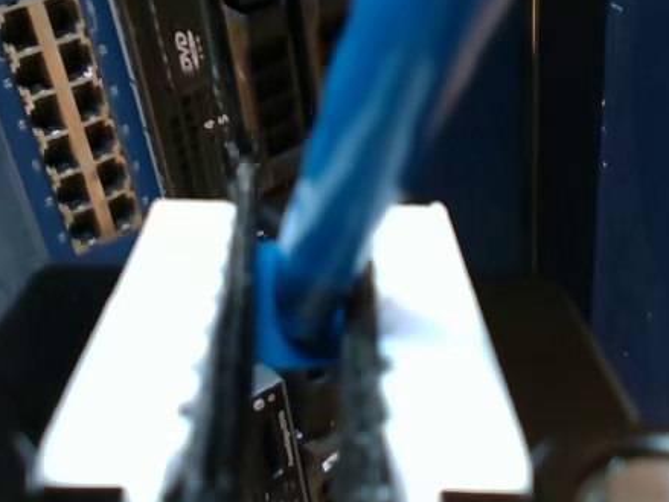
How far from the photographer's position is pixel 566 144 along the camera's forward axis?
1.539 ft

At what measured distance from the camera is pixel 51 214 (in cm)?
31.5

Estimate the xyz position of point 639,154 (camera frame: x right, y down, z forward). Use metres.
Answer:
(0.148, -0.047, 0.454)

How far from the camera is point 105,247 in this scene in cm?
33.1

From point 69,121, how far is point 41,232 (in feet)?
0.13

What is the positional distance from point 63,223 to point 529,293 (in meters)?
0.25

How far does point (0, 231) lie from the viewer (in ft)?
1.21

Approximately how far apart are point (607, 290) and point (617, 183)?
6.8cm

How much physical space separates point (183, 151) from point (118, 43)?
0.05 meters

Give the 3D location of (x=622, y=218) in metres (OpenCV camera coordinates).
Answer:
(0.148, -0.017, 0.480)

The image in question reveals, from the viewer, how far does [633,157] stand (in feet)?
1.50

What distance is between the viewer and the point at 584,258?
0.51 metres

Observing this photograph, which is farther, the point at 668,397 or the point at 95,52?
the point at 668,397

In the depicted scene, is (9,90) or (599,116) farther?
(599,116)

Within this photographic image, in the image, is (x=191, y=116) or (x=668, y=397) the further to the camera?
(x=668, y=397)

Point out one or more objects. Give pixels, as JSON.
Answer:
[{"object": "bright blue cable", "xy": [412, 54]}]

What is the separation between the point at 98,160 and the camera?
0.32 m

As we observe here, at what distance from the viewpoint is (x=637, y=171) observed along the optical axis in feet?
1.50
